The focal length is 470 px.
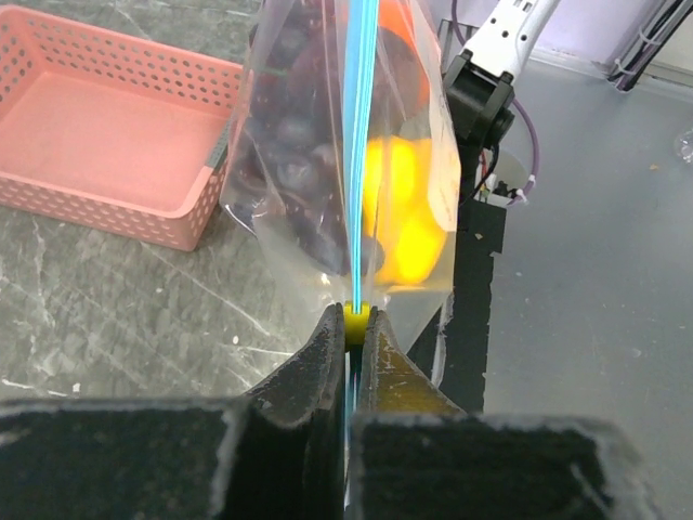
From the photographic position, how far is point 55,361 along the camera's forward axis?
0.45 m

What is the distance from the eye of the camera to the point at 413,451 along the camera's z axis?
32 millimetres

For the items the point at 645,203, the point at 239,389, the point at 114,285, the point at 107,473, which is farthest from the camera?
the point at 645,203

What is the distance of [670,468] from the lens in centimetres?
43.7

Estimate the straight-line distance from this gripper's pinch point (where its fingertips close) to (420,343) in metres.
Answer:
0.34

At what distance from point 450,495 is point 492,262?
1.722ft

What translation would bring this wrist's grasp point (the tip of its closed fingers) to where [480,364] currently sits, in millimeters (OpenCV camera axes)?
(133, 89, 321)

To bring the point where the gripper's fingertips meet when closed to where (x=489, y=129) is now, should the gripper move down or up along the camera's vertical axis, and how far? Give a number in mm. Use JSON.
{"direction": "up", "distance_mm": 152}

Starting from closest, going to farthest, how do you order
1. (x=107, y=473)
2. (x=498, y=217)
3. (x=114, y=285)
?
(x=107, y=473)
(x=114, y=285)
(x=498, y=217)

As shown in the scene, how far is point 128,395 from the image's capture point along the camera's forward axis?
0.44 metres

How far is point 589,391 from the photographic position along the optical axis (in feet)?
1.53

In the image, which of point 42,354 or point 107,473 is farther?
point 42,354

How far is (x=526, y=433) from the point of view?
32 mm

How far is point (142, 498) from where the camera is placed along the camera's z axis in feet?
0.10

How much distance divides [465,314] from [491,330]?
3.3cm

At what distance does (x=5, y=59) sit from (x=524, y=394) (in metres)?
0.67

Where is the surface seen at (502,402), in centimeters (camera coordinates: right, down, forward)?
(15.7, 14.2, 45.4)

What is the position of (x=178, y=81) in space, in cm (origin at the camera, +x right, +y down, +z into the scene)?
(-19.8, -21.1, 56.8)

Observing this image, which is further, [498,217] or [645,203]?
[645,203]

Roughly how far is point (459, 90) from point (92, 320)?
16.73 inches

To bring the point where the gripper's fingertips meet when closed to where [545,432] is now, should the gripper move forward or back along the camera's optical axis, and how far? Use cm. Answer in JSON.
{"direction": "back", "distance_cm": 11.7}

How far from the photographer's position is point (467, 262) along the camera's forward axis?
525mm

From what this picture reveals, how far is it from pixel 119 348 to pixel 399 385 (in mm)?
436

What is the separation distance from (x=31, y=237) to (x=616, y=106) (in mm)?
786

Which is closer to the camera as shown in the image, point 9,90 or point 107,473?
point 107,473

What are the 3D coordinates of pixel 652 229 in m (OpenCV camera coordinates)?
(0.399, -0.040, 0.577)

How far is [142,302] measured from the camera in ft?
1.57
